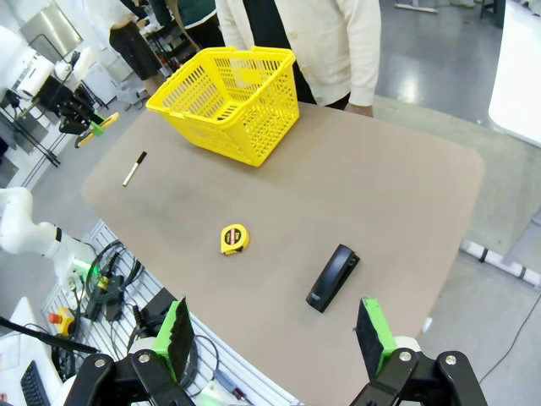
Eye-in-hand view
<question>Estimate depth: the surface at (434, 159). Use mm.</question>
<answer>about 576 millimetres</answer>
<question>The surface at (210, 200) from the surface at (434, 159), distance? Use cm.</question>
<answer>about 52.1 centimetres</answer>
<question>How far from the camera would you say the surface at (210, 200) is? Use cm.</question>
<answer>about 73.9 centimetres</answer>
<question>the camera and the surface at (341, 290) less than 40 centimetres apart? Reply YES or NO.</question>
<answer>NO</answer>
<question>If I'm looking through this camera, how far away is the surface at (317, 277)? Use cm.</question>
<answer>about 54.3 centimetres</answer>
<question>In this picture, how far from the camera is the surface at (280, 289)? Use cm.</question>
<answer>about 55.7 centimetres</answer>
